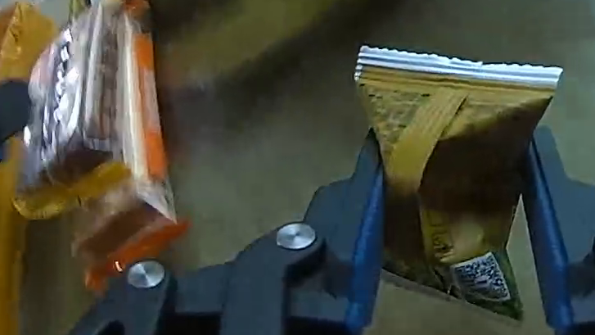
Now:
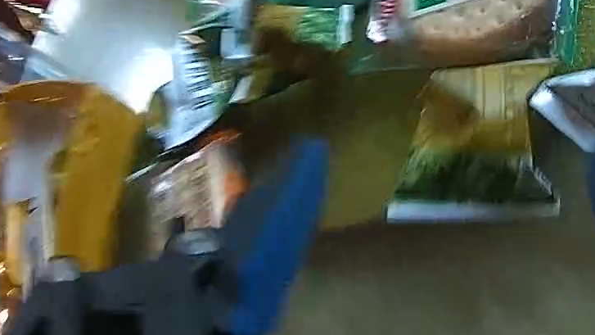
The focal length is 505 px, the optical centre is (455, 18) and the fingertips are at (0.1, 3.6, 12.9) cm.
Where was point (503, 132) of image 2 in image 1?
out of view
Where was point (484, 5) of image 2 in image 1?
out of view
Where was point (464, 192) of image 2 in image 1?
out of view
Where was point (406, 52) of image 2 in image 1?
out of view
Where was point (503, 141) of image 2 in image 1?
out of view
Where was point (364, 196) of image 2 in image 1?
[253, 37]
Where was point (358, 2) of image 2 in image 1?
out of view
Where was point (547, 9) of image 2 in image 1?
out of view
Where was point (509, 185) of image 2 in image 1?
out of view
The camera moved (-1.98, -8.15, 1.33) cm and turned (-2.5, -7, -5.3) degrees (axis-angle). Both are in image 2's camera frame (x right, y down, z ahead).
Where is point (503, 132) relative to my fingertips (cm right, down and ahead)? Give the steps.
Same point in image 1: out of view, so can't triangulate
Estimated depth ≈ 14.5 cm
Right of the camera = (x − centre x) × depth / focal length = (503 − 455) × 14.5 / 505 = 1.4 cm
Down from the camera = (y − centre y) × depth / focal length = (132 − 18) × 14.5 / 505 = 3.3 cm
Offset = (right, down, depth) − fingertips = (1.4, 3.3, 14.5) − (0.1, 3.6, 12.9) = (1.3, -0.3, 1.6) cm
Between the fingers? no
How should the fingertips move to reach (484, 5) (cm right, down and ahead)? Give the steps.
Same point in image 1: out of view, so can't triangulate
Estimated depth ≈ 18.8 cm
Right of the camera = (x − centre x) × depth / focal length = (484 − 455) × 18.8 / 505 = 1.1 cm
Down from the camera = (y − centre y) × depth / focal length = (5 − 18) × 18.8 / 505 = -0.5 cm
Offset = (right, down, depth) − fingertips = (1.1, -0.5, 18.8) − (0.1, 3.6, 12.9) = (1.0, -4.1, 5.9) cm
Between the fingers? no
